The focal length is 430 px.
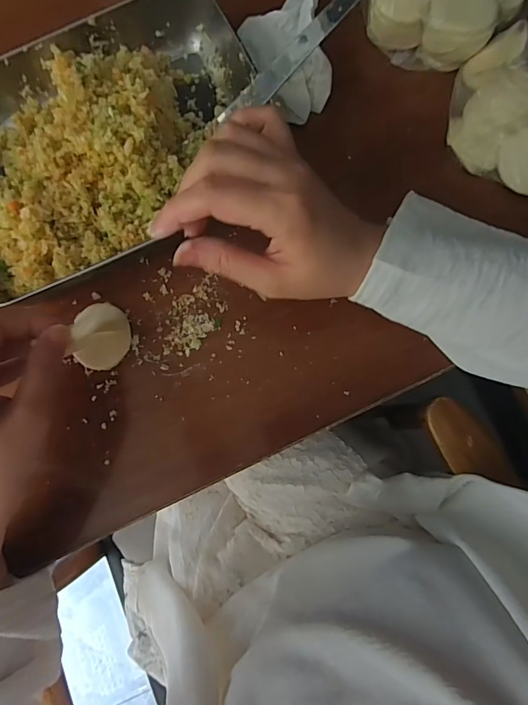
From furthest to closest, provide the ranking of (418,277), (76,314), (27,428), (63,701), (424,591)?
1. (63,701)
2. (76,314)
3. (424,591)
4. (418,277)
5. (27,428)

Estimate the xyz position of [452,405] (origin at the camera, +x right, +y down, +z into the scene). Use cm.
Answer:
(19.9, 5.6, 46.4)

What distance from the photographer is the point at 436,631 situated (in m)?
0.27

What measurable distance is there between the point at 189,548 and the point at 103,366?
0.948ft

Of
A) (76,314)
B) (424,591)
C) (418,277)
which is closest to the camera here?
(418,277)

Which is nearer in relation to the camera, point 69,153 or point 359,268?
point 359,268

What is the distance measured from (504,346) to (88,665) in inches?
49.29

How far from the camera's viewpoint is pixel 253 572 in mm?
479

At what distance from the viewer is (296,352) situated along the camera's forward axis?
32.1 centimetres

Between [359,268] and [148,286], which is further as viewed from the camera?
[148,286]

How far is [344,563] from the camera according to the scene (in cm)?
37.7

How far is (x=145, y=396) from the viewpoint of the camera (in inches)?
12.55

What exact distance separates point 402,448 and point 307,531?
0.21m

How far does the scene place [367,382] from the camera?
31.8 centimetres

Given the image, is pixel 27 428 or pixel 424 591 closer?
pixel 27 428

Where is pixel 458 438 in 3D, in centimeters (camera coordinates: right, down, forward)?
(20.3, 8.9, 46.0)

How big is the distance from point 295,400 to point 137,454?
4.84 inches

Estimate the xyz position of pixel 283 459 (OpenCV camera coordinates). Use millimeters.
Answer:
(20, 117, 472)

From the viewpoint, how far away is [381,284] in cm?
26.9

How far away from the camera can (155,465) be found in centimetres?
31.2

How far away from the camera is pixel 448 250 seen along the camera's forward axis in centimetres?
27.0

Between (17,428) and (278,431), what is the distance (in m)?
0.17

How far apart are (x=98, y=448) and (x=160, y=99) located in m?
0.27
